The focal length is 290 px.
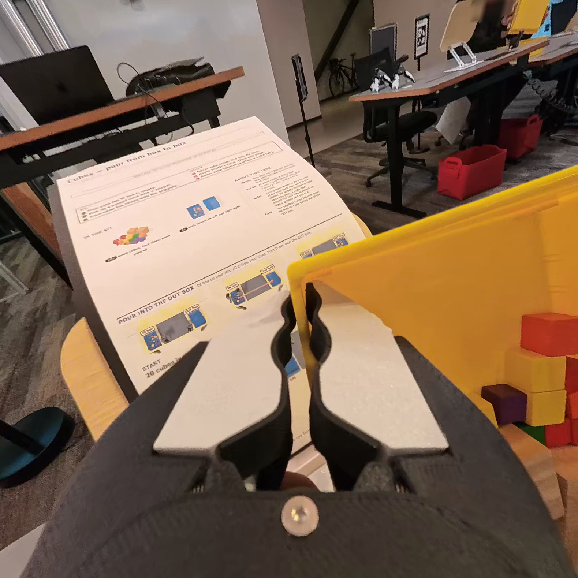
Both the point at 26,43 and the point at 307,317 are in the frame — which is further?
the point at 26,43

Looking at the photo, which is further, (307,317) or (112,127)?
(112,127)

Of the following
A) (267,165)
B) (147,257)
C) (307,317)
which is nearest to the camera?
(307,317)

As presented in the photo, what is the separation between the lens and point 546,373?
187 mm

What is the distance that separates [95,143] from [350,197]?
7.760 ft

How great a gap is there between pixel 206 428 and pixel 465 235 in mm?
194

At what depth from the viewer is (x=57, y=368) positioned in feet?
6.65

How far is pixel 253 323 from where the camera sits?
0.10 m

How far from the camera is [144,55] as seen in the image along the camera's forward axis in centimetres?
353.0

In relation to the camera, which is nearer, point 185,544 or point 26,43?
point 185,544

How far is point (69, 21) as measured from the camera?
10.500ft

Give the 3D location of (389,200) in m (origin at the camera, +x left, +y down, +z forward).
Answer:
(-0.963, -0.816, 2.797)

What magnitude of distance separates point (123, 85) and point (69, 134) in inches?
113.96

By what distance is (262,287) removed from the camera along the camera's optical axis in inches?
12.30

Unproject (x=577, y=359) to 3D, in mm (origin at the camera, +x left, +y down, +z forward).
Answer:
(-201, 49, 190)

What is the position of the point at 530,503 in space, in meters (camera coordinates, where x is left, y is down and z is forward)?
(-0.045, 0.040, 0.049)

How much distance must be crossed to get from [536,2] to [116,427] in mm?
3602

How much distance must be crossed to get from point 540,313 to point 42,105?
5.631 feet

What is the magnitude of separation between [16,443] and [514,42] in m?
3.96

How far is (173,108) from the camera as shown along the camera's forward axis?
142.1cm

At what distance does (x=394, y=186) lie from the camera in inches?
96.54

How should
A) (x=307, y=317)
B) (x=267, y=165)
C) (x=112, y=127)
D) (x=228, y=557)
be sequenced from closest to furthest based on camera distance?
(x=228, y=557) < (x=307, y=317) < (x=267, y=165) < (x=112, y=127)

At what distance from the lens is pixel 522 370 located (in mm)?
193
